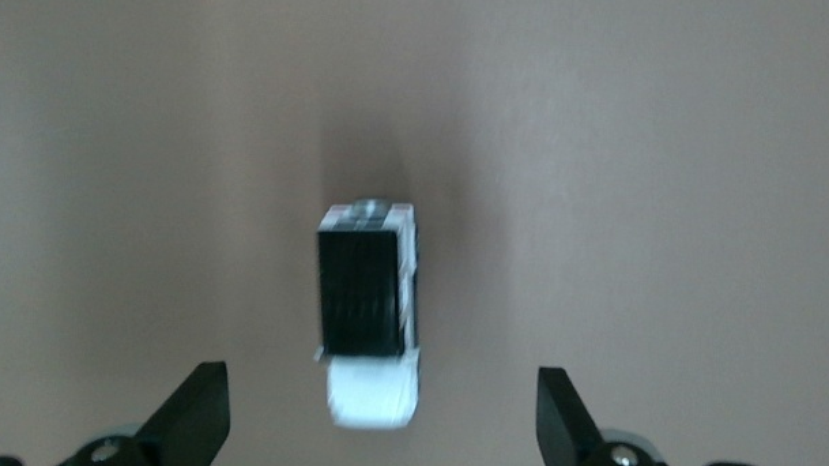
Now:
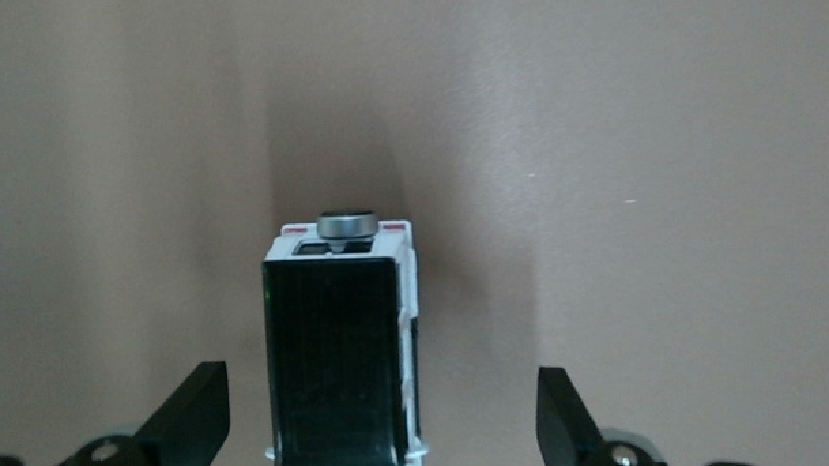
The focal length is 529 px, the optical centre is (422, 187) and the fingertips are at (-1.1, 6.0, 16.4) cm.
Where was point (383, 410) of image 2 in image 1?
[388, 324]
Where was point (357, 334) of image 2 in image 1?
[372, 280]
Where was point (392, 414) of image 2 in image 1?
[394, 327]
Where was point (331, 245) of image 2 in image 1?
[358, 221]
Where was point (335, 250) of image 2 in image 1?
[360, 224]
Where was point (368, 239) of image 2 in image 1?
[382, 217]
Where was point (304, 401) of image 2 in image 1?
[338, 319]
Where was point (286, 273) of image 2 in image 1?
[329, 239]
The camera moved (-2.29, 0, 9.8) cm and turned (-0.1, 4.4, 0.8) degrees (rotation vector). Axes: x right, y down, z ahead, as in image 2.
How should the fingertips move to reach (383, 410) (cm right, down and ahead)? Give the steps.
In image 1: (388, 324)
Lens distortion: small
With the camera's turn undone = (388, 324) rotated by (0.1, -4.4, -0.8) degrees = (349, 325)
Parallax in y = 325 - 410 = -85 px
Pixels from centre = 325 - 187 = 138 px
Depth = (focal length · move down - pixels from centre · move ahead) / parallax = (529 · 0 - 138 · 9.8) / (-85) = (0 - 1352.4) / (-85) = -1352.4 / (-85) = 15.9 cm
Right of the camera = (x - centre x) · depth / focal length = (383 - 422) · 15.9 / 529 = -1.2 cm
Down from the camera = (y - centre y) · depth / focal length = (410 - 187) · 15.9 / 529 = 6.7 cm
From the fingertips = (right, down, depth) - fingertips = (-1.2, 6.7, 15.9) - (-1.1, 6.0, 16.4) = (-0.1, 0.7, -0.5) cm
Between the fingers? yes
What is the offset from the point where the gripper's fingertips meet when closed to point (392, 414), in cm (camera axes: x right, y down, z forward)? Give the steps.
In image 1: (394, 327)
Lens distortion: small
With the camera's turn undone = (394, 327) rotated by (0.1, -4.4, -0.8) degrees = (355, 328)
Parallax in y = 328 - 414 = -86 px
Pixels from centre = 328 - 187 = 141 px
Depth = (focal length · move down - pixels from centre · move ahead) / parallax = (529 · 0 - 141 · 9.8) / (-86) = (0 - 1381.8) / (-86) = -1381.8 / (-86) = 16.1 cm
Right of the camera = (x - centre x) · depth / focal length = (392 - 422) · 16.1 / 529 = -0.9 cm
Down from the camera = (y - centre y) · depth / focal length = (414 - 187) · 16.1 / 529 = 6.9 cm
From the fingertips = (right, down, depth) - fingertips = (-0.9, 6.9, 16.1) - (-1.1, 6.0, 16.4) = (0.2, 0.9, -0.3) cm
Between the fingers? yes
